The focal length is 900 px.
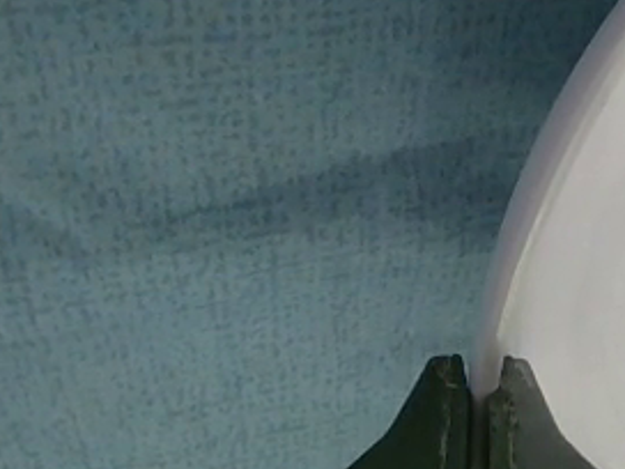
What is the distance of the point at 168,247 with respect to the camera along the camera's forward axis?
0.20 m

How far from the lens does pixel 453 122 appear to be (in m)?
0.19

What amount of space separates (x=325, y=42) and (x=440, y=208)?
5.0 centimetres

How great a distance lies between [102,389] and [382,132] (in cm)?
9.2

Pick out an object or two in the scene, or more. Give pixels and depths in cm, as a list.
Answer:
- placemat (187, 54): 17.1 cm

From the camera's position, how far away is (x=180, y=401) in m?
0.23

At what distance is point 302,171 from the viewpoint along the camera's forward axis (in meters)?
0.19

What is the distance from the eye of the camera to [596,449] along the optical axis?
0.530 ft

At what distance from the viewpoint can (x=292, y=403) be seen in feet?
0.77

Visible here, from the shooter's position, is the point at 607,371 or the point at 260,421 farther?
the point at 260,421

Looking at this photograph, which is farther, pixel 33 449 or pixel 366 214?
pixel 33 449

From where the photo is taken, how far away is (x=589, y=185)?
0.434 ft

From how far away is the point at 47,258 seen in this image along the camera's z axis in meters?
0.20

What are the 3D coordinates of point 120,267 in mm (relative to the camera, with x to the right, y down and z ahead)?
(-40, 7, 199)

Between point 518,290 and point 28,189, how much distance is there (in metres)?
0.10

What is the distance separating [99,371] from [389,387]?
0.07 m

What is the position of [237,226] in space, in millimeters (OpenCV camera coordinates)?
(-15, -2, 197)

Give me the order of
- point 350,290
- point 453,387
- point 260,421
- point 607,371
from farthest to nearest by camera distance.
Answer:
point 260,421 → point 350,290 → point 607,371 → point 453,387
